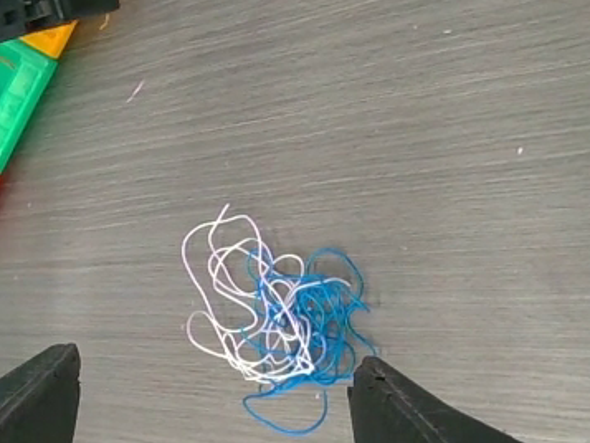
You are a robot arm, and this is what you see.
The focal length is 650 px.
- the spot at pixel (x=119, y=157) observed depth: 55.4 centimetres.
- the spot at pixel (x=351, y=301) camera depth: 45.6 centimetres.
- depth to the spot at pixel (x=455, y=157): 43.2 centimetres.
